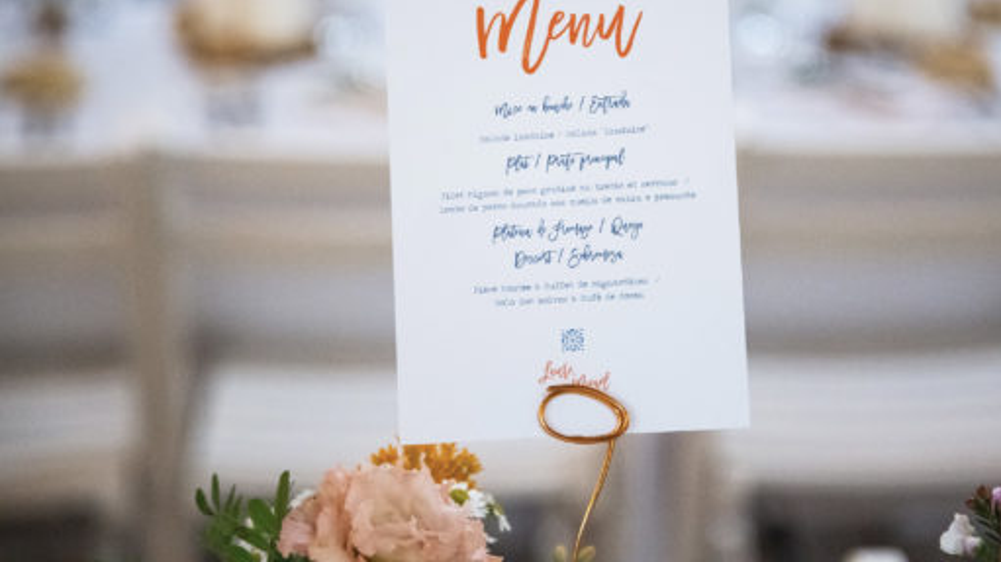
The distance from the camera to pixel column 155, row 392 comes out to 164 cm.
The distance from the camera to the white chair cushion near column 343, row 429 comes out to 176 cm.
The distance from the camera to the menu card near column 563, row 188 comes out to 82 cm.
